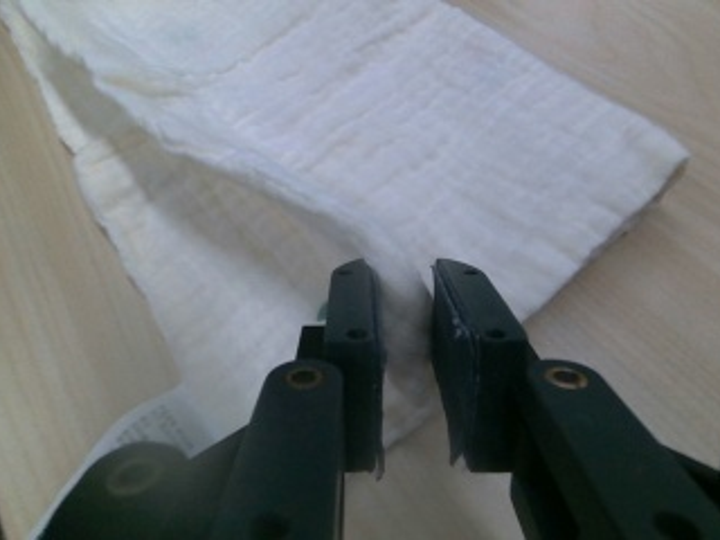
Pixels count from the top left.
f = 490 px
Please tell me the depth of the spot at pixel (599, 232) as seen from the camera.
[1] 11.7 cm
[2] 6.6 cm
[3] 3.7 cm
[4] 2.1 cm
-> 1
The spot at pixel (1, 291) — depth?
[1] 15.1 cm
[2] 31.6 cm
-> 1
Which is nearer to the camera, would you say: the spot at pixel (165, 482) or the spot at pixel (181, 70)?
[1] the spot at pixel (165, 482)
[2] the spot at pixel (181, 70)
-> 1
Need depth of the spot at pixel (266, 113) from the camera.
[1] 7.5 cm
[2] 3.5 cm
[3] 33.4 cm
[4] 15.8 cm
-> 4
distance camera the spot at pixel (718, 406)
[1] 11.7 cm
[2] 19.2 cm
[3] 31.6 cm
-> 1
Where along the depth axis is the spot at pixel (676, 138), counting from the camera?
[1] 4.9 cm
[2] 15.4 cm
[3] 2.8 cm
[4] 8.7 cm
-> 2
